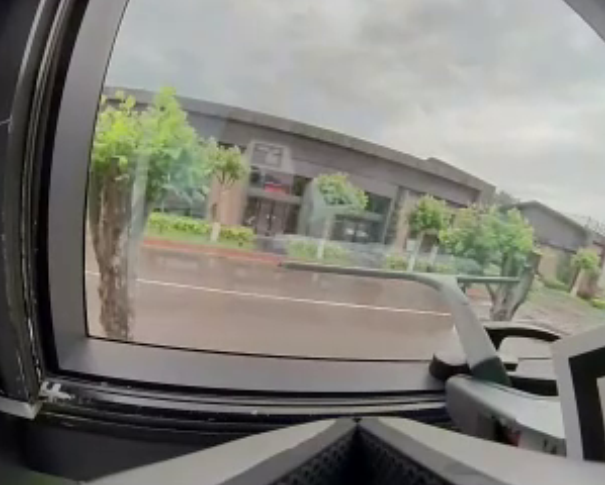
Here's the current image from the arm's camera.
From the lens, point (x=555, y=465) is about 0.048 m away.
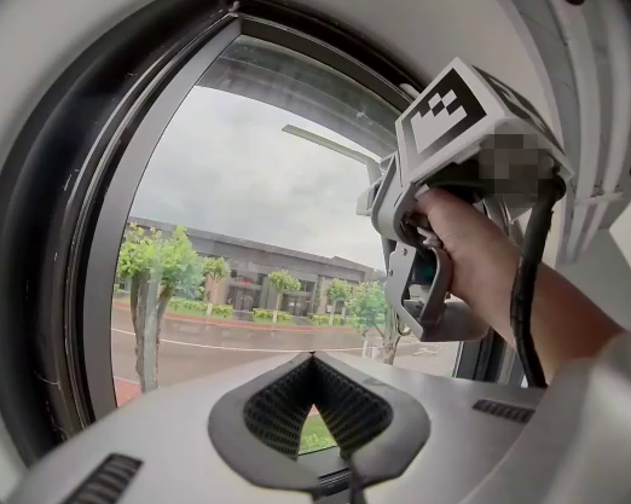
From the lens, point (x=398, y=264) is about 0.124 m away.
